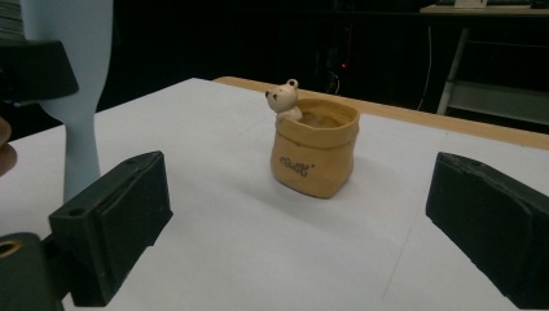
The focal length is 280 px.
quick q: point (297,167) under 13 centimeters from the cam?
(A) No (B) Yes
A
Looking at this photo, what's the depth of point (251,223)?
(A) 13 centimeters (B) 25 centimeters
B
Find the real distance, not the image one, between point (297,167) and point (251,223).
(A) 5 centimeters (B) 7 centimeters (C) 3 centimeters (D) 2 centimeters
B
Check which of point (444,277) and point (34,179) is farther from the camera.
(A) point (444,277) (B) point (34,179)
B
